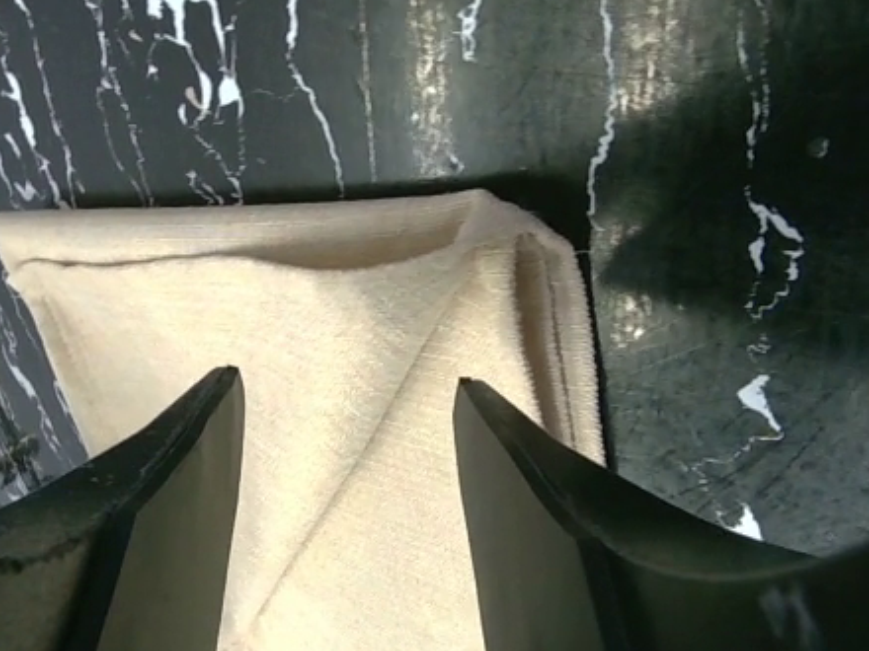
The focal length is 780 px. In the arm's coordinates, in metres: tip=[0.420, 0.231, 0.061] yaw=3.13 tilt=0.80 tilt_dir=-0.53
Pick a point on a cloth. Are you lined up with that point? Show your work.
Cloth: pixel (352, 312)
Going straight down, the gripper lands at: (456, 315)
Offset right in the image ~ -0.025 m
Offset up in the image ~ -0.005 m
Image right, in the arm's axes = (cos(yaw), sin(yaw)) = (cos(3.13), sin(3.13)) = (-1.000, 0.012)
Image up, in the arm's axes = (-sin(yaw), cos(yaw)) = (-0.012, -1.000)
Move = offset right * image right + offset up * image up = -0.025 * (-1.000, 0.012) + (-0.005) * (-0.012, -1.000) = (0.025, 0.005) m
Goal = tip + move = (0.420, 0.231) + (0.025, 0.005) = (0.445, 0.236) m
Length of the move = sqrt(0.025**2 + 0.005**2) = 0.025 m
Lined up (within 0.02 m)? 0.025 >= 0.02, so no
